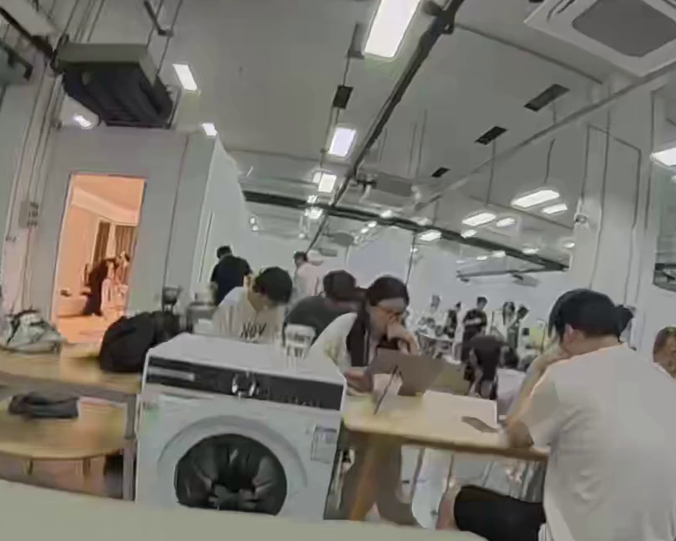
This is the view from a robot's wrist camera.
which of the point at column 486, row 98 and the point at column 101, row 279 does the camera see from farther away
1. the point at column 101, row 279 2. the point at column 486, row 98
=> 2
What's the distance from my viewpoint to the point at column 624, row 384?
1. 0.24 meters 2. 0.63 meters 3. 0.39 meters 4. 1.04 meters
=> 4
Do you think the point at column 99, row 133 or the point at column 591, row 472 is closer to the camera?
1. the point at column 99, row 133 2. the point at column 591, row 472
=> 2
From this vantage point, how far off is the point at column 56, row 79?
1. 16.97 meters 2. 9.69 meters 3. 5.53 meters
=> 3
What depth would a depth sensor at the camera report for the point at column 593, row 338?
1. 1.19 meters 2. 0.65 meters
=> 1
